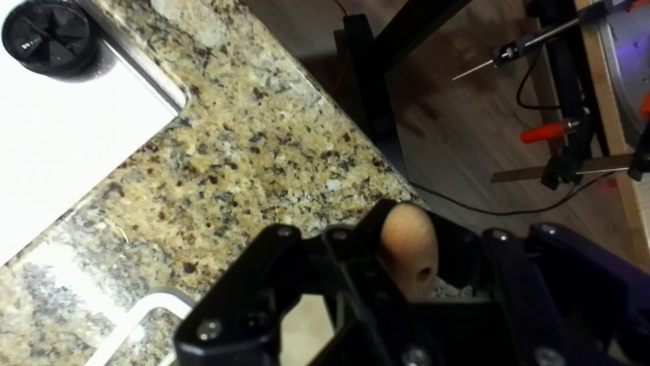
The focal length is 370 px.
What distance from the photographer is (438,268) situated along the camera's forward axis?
0.385ft

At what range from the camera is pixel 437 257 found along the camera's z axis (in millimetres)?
123

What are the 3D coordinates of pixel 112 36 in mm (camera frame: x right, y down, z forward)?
(-236, -162, 410)

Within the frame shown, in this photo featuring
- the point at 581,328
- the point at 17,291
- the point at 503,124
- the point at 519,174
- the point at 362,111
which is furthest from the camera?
the point at 503,124

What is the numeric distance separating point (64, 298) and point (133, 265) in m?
0.052

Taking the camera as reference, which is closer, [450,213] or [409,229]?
[409,229]

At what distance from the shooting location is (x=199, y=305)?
0.093 metres

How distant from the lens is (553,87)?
140.3 cm

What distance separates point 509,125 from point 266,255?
1.488 metres

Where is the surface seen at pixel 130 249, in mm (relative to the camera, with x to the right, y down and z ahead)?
(-154, 51, 292)

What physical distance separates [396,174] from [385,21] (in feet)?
3.618

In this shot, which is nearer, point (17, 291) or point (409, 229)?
point (409, 229)

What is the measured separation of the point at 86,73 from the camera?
43.0cm

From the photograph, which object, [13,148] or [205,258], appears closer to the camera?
[205,258]

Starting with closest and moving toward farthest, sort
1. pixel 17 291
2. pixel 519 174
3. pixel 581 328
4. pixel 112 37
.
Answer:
1. pixel 581 328
2. pixel 17 291
3. pixel 112 37
4. pixel 519 174

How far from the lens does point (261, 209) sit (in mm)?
318

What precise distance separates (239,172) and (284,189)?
1.61 inches

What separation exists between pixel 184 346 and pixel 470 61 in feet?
4.896

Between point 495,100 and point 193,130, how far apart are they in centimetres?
133.9

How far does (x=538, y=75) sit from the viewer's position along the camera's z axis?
142.7 centimetres

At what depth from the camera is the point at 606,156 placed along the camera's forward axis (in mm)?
432

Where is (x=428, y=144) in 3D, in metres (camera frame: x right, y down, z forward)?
(0.359, -0.139, 1.318)

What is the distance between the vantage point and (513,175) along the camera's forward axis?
22.42 inches
